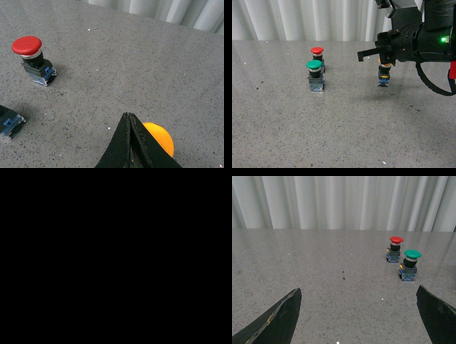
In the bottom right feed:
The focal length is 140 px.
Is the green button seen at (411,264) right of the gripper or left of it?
right
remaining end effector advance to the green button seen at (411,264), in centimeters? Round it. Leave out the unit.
21
